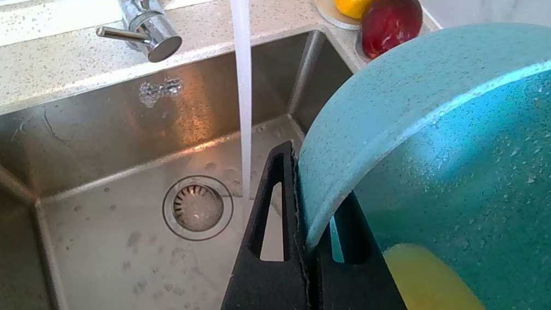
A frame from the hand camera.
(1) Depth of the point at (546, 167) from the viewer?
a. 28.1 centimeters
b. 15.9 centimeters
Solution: b.
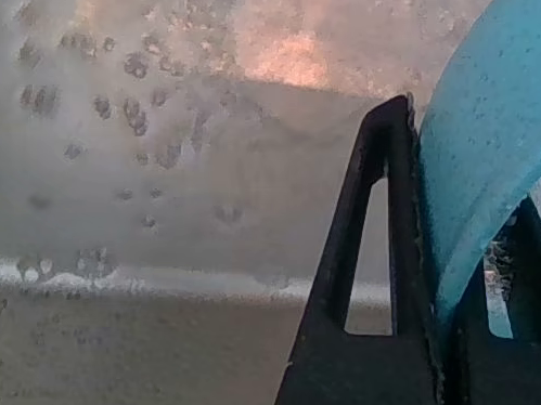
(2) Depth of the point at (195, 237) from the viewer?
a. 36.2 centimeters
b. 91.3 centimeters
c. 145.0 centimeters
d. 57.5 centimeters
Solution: a.
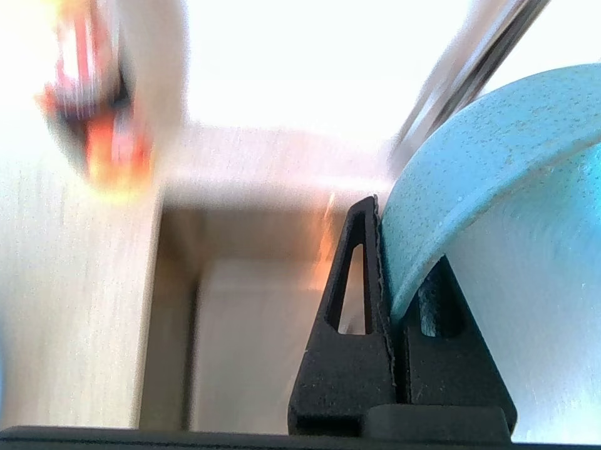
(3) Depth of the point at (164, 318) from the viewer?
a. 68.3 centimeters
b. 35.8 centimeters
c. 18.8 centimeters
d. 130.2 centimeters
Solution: b.
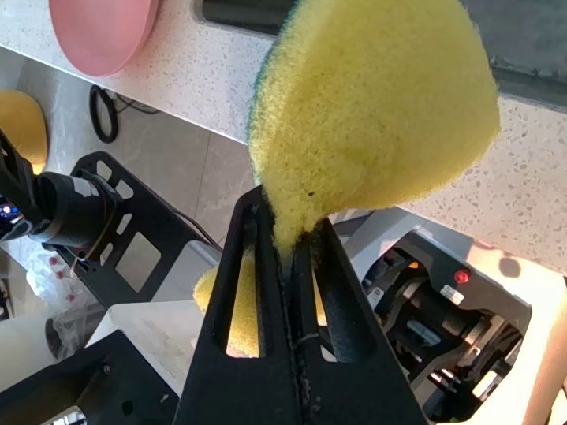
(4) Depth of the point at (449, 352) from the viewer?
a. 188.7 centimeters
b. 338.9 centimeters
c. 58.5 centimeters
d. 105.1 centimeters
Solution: d.
